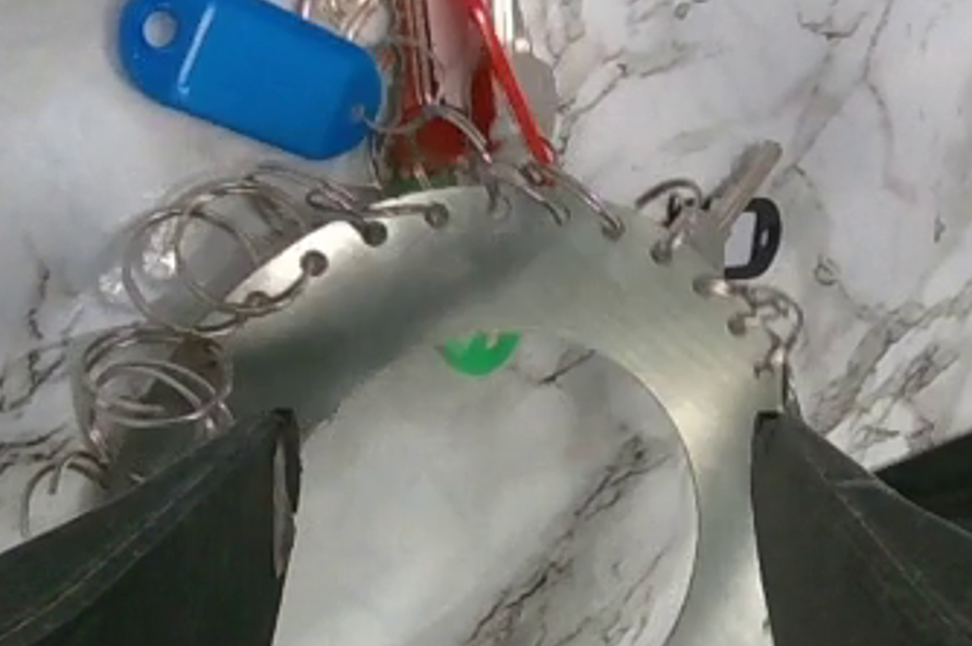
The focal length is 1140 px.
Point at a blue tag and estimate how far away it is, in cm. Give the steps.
Position in the image: (228, 59)
Opposite edges: (123, 14), (377, 115)
Size in the image = √((377 - 123)² + (115 - 14)²) = 273 px
Physical size ≈ 4.7 cm
Distance = focal length · physical size / size in the image = 1140 · 4.7 / 273 = 19.6 cm
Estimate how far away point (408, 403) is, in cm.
23.1
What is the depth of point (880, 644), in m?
0.089
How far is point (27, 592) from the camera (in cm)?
8.7
